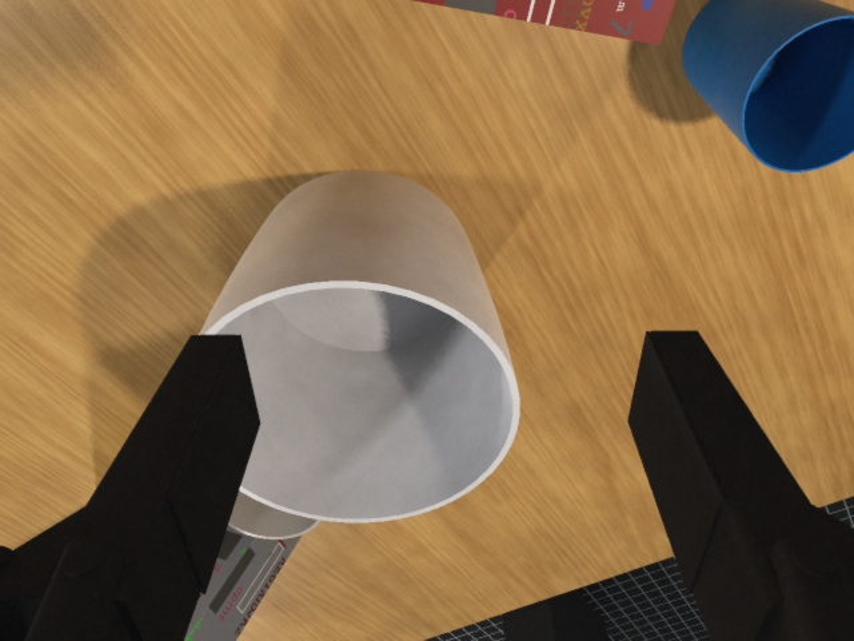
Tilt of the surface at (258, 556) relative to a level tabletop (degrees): 62°
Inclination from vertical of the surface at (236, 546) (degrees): 0°
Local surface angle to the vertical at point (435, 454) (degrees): 3°
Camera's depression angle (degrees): 53°
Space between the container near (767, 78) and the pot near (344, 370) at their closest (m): 0.147 m
